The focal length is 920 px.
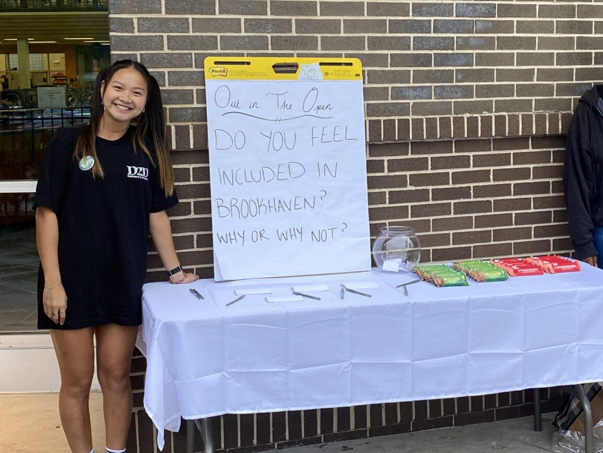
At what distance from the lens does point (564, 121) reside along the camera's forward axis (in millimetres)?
4894

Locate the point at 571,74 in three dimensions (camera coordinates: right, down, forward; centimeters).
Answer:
(150, -84, 494)

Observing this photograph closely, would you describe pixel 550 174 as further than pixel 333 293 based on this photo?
Yes

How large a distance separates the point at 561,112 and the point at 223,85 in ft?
6.15

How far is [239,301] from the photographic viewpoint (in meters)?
4.00

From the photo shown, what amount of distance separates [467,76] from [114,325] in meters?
2.20

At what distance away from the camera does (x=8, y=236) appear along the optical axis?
6.00 m

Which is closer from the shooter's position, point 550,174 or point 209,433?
point 209,433

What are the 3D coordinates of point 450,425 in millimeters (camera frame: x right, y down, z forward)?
(812, 1074, 4970)

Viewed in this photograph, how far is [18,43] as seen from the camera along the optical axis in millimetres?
5858

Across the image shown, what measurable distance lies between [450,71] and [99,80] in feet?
5.99

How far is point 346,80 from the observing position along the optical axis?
4.53 m

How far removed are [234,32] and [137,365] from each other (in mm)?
1676

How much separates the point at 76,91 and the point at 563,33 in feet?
9.91

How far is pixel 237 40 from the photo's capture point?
4.43m

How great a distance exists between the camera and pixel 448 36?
472 centimetres

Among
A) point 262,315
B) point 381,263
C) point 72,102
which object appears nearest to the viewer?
point 262,315

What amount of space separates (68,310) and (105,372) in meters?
0.35

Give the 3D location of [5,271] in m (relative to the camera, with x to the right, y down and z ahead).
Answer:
(-1.89, 0.28, 6.10)

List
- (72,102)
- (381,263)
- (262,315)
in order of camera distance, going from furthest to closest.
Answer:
1. (72,102)
2. (381,263)
3. (262,315)

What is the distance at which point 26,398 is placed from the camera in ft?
18.7

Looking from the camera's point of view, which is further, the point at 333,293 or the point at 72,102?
the point at 72,102

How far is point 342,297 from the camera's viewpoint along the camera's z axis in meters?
4.06
